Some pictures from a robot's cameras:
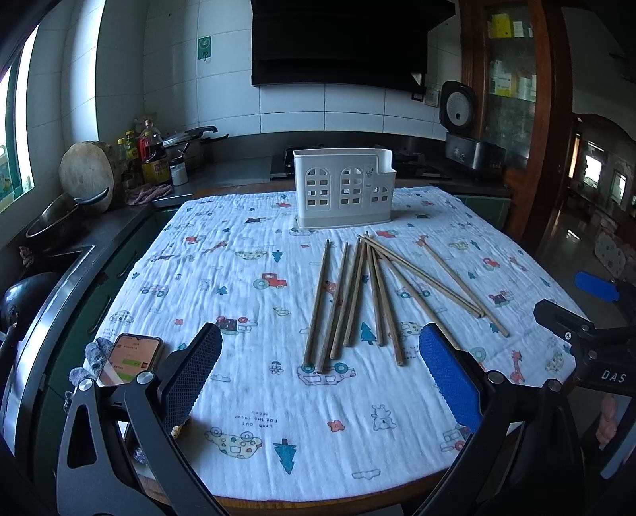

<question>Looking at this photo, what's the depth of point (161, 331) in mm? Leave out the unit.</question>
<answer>247</answer>
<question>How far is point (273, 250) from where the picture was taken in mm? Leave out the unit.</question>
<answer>396</answer>
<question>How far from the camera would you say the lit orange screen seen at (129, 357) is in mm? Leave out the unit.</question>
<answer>197</answer>
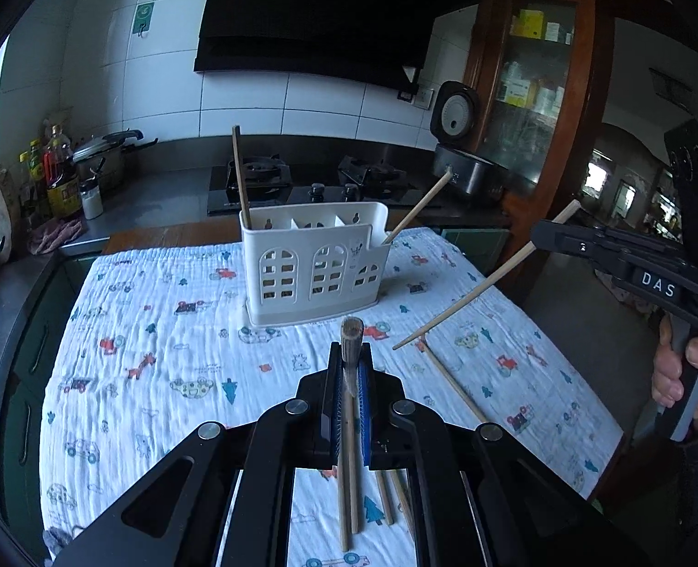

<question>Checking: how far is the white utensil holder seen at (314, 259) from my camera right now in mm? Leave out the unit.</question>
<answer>323</answer>
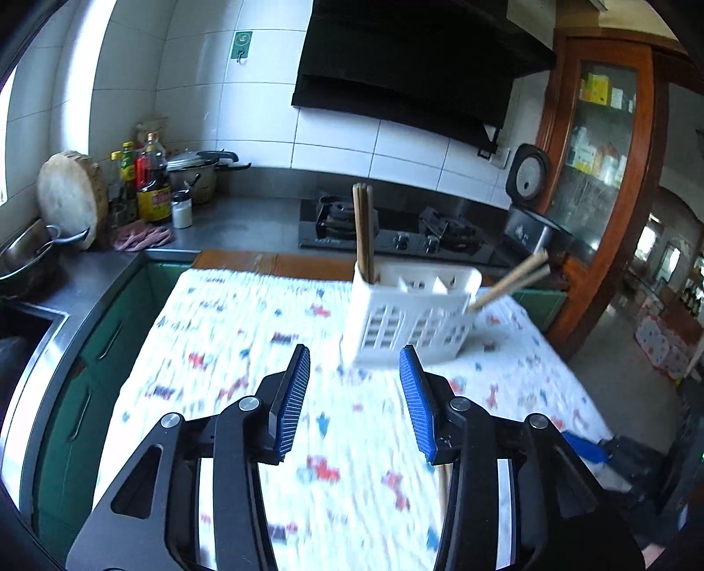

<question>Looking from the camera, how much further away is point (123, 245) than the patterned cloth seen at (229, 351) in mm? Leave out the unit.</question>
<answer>158</answer>
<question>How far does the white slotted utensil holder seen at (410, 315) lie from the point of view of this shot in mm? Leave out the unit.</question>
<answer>332</answer>
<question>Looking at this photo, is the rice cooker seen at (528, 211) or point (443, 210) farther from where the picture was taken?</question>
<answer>point (443, 210)</answer>
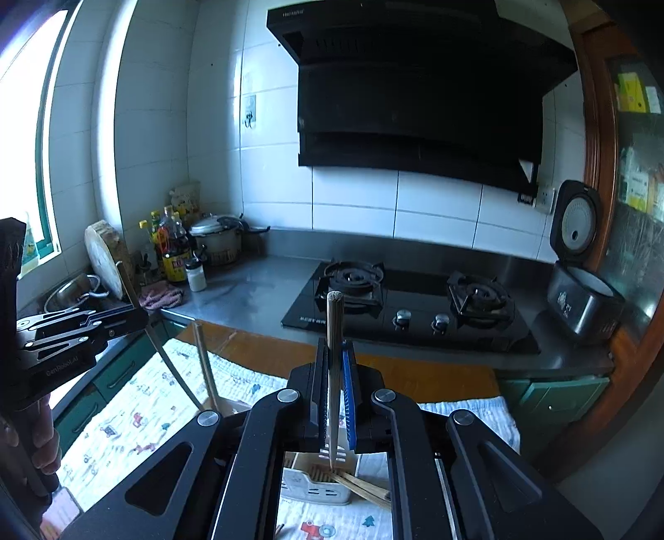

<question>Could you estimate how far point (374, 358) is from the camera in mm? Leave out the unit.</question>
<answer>551</answer>
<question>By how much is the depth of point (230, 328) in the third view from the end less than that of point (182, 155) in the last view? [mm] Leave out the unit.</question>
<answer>617</answer>
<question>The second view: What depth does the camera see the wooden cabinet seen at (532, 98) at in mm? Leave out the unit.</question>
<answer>841</answer>
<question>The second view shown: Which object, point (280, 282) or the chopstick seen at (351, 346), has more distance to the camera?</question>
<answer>point (280, 282)</answer>
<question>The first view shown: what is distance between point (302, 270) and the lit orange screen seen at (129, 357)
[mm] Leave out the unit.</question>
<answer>265</answer>
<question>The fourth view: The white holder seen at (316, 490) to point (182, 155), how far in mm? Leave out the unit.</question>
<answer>1324</answer>
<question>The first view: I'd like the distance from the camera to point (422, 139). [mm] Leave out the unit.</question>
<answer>1218</answer>
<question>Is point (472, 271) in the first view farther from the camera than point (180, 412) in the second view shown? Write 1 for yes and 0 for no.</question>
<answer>1</answer>
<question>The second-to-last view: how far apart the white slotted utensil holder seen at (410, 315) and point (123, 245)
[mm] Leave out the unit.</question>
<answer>714</answer>
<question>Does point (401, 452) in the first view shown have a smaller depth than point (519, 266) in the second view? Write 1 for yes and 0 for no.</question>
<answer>1</answer>
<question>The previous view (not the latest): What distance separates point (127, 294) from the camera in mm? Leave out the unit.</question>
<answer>493</answer>
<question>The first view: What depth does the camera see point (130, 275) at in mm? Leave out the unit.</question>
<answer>335</answer>
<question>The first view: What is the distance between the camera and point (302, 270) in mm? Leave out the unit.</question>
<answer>355</answer>
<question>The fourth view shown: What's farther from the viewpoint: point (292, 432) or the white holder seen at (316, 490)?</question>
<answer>white holder seen at (316, 490)</answer>
